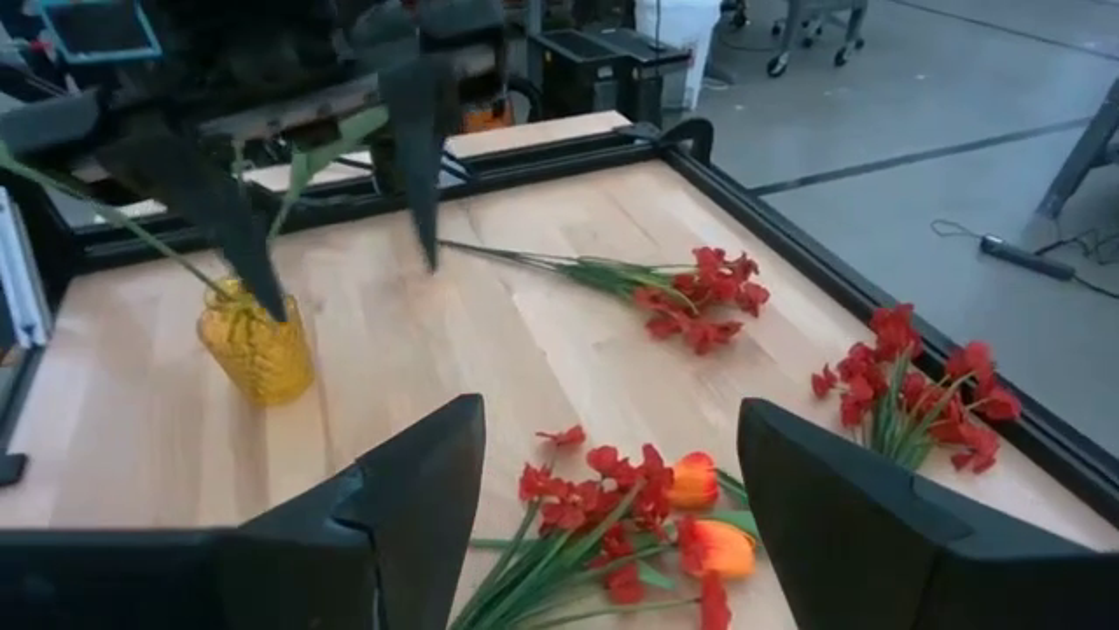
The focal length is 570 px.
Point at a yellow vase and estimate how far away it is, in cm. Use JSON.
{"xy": [257, 349], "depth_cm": 42.7}
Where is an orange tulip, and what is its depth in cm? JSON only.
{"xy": [693, 492], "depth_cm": 37.6}
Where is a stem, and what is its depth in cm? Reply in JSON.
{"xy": [677, 602], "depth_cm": 34.5}
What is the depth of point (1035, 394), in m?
1.580
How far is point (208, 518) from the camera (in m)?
0.388
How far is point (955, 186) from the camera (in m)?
2.447
